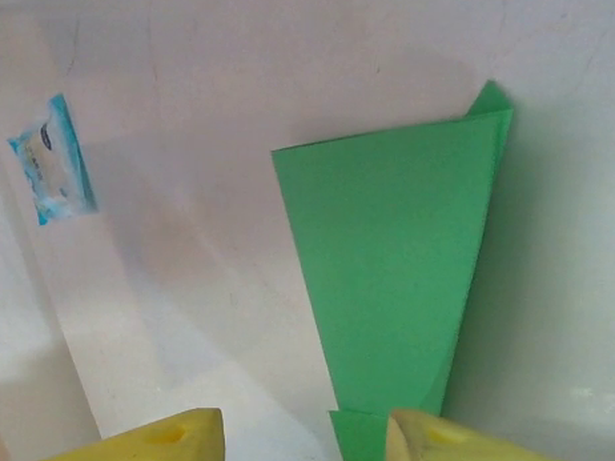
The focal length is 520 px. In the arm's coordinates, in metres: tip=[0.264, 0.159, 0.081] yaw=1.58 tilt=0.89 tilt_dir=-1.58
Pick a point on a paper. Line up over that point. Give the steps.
Paper: at (385, 205)
Where the gripper would land: (522, 301)
Error right in the image ≈ -0.046 m
Error up in the image ≈ 0.013 m
Image right, in the arm's axes = (cos(yaw), sin(yaw)) = (cos(1.58), sin(1.58)) = (-0.009, 1.000)
Image up, in the arm's axes = (-sin(yaw), cos(yaw)) = (-1.000, -0.009)
Move = error right × image right + error up × image up = -0.046 × (-0.009, 1.000) + 0.013 × (-1.000, -0.009) = (-0.013, -0.046) m
New position = tip + move = (0.264, 0.159) + (-0.013, -0.046) = (0.251, 0.113) m
Distance to move = √((-0.013)² + (-0.046)²) = 0.048 m
Already lined up (within 0.02 m)? 0.048 ≥ 0.02, so no
